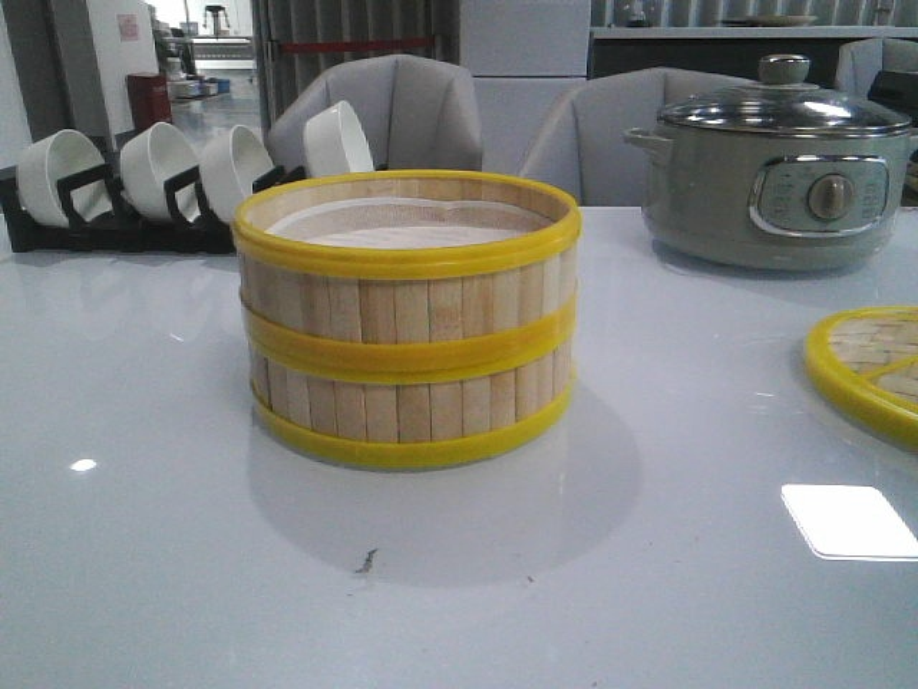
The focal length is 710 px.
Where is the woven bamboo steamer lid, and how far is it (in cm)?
(862, 363), 46.8 cm
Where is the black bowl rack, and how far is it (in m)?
(95, 214), 0.844 m
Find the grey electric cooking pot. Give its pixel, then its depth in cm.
(722, 200), 66.5 cm
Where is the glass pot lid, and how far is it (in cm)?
(783, 98), 69.7 cm
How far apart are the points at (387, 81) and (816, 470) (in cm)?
140.8
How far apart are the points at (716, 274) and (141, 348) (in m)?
0.536
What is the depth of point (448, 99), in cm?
151.1
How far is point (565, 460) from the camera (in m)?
0.415
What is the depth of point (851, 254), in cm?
65.8
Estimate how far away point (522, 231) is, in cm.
51.8
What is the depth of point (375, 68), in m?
1.588
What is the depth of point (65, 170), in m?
0.830
